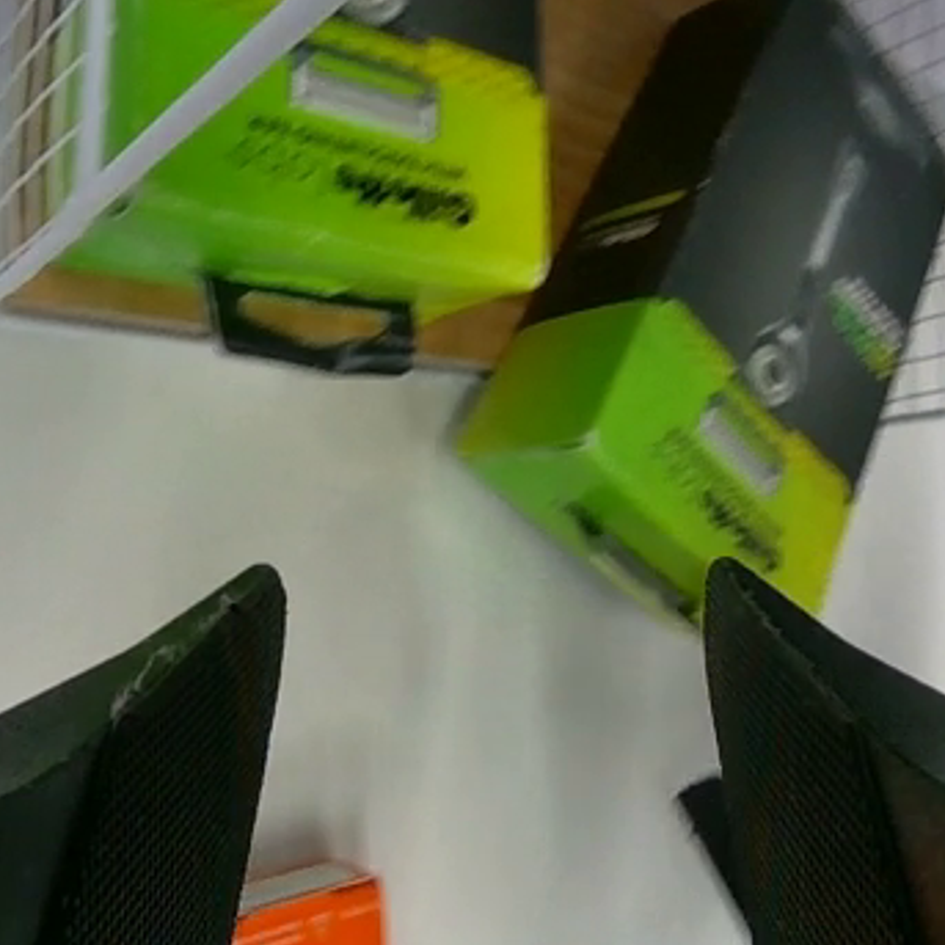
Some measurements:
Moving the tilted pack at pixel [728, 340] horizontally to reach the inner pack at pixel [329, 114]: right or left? left
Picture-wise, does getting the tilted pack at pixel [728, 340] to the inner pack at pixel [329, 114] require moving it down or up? up
